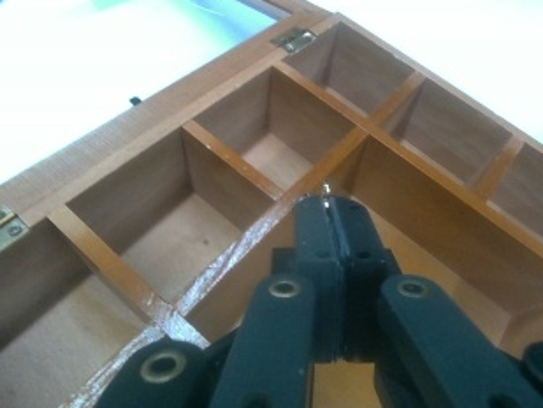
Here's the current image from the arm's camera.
Relative to the camera, is point (144, 138) farther off than point (28, 222)? (Y/N) -> Y
Depth-wise, which is further back, point (505, 243) or point (406, 364)? Tell me briefly. -> Point (505, 243) is the farther one.
Can you tell me which is farther away, point (334, 306) or point (88, 294)? Tell me briefly. -> Point (88, 294) lies farther out.
